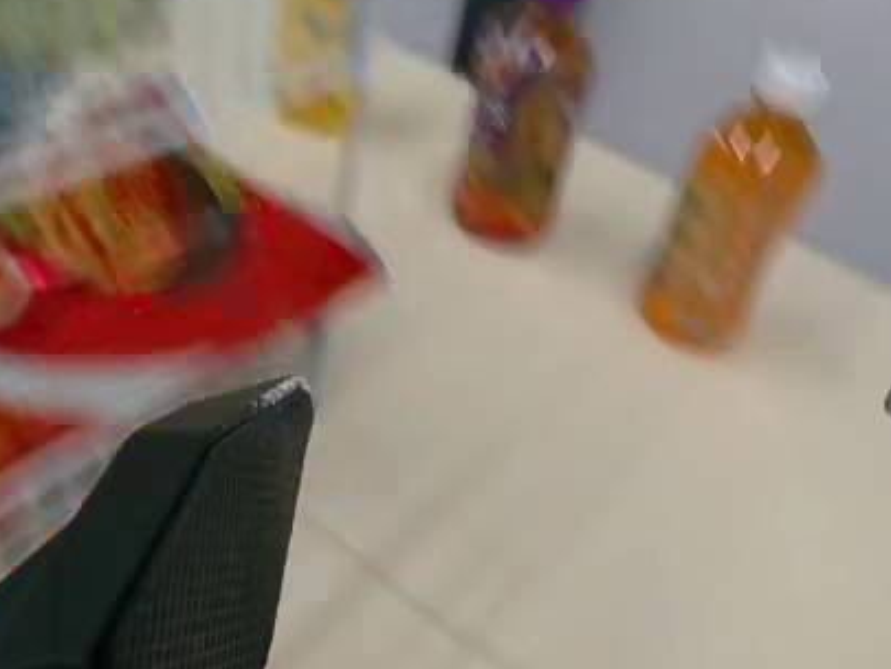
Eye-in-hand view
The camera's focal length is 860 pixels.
the white cap at (790, 82) physical width:
34 millimetres.
the white cap at (790, 82) camera depth:
406 millimetres.
